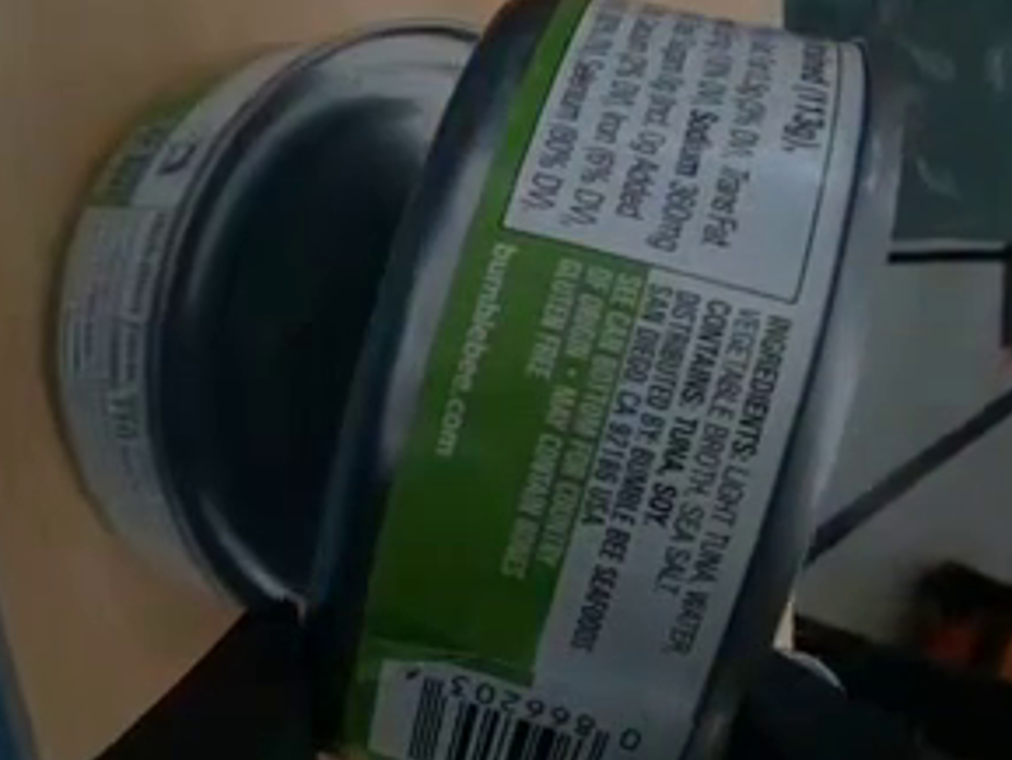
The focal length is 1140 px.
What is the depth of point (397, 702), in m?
0.09
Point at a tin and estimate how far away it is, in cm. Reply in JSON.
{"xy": [253, 183], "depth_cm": 12.5}
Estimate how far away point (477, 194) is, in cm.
8.3
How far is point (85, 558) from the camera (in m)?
0.15
